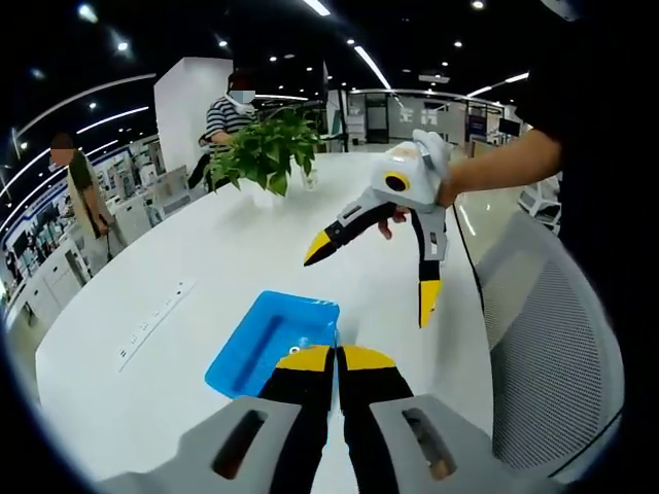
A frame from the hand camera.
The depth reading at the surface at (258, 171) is 58.8 cm.
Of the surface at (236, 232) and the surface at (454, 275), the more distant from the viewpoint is the surface at (236, 232).
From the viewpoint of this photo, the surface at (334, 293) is 37.5 cm away.
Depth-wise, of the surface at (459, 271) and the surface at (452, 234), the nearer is the surface at (459, 271).
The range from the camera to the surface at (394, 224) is 57.3 cm.
